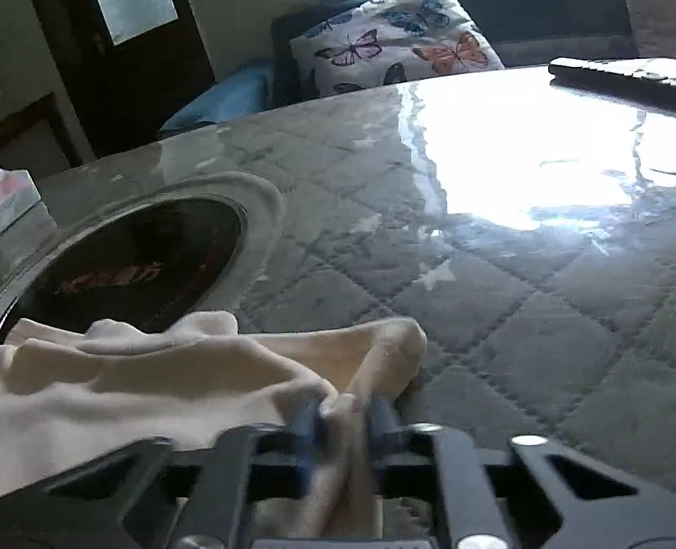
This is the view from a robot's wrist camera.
Query: Give me the range from the camera to the spot at [562, 349]. No need to be exact. Reply in plain English.
Result: Its depth is about 0.18 m.
Query: Seen from the camera, which is farther off, the spot at [499, 121] or the spot at [308, 69]? Reply in plain English.
Result: I think the spot at [308, 69].
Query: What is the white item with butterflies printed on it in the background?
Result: A cushion
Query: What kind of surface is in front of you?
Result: It is a shiny grey tabletop covering with a quilted diamond pattern.
Query: Say the depth of the cream garment at [132, 386]. No need to be exact. Reply in plain English.
Result: Its depth is about 0.18 m.
Query: From the camera, how far is the spot at [115, 542]? No need to be exact. Reply in plain English.
Result: 0.05 m or so.
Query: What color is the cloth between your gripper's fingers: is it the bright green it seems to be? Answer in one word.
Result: Cream, not green.
